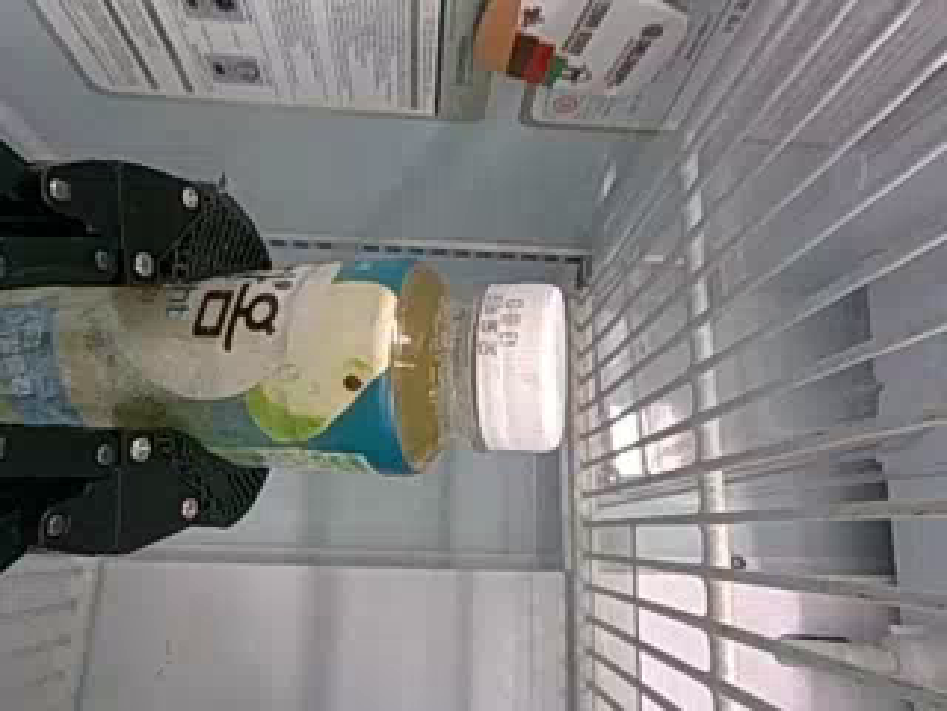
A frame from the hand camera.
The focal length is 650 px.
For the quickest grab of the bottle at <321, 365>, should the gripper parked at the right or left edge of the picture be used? left
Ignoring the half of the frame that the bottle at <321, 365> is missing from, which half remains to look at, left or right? left
